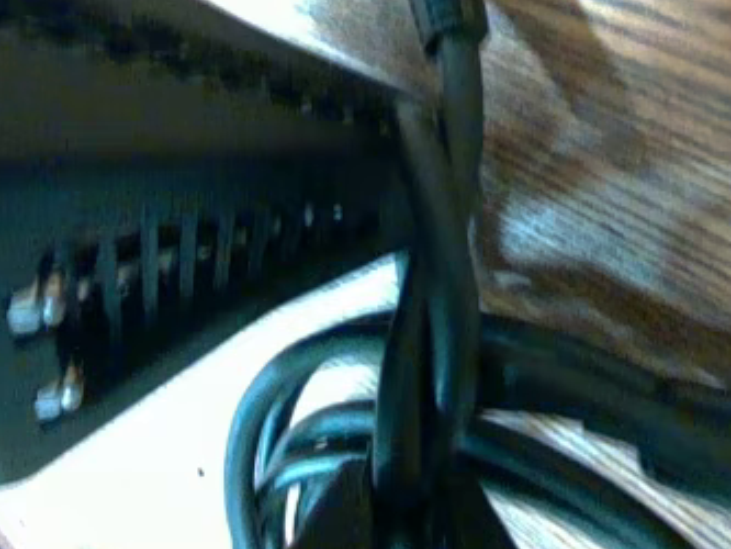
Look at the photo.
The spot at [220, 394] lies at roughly 0.20 meters from the camera.
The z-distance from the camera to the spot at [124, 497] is 0.27 meters.
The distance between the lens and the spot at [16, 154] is 0.06 meters.
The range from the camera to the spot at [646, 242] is 0.10 meters.
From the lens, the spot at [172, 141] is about 0.07 meters away.
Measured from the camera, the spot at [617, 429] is 0.10 meters away.
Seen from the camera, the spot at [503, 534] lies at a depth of 0.07 meters.
